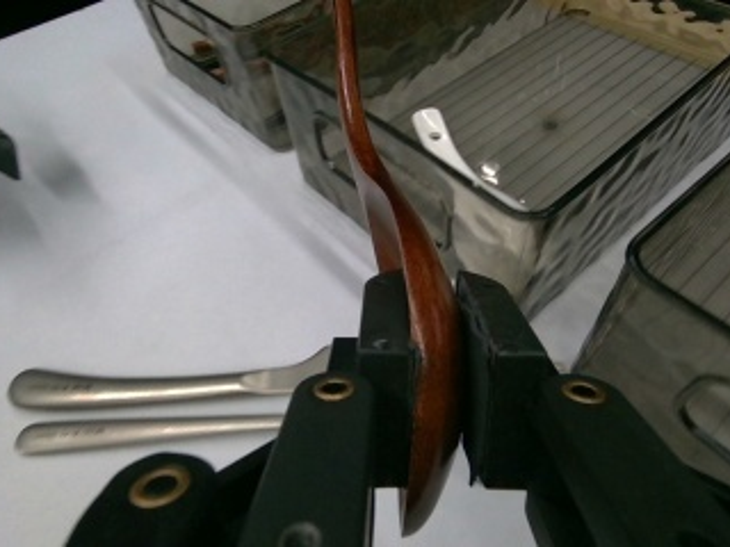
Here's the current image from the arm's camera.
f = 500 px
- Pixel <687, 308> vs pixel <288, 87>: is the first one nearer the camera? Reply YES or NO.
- YES.
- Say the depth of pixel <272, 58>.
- Pixel <272, 58> sits about 8.5 inches away.
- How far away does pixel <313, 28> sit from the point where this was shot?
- About 10.2 inches.
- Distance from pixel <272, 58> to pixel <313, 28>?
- approx 2.2 inches
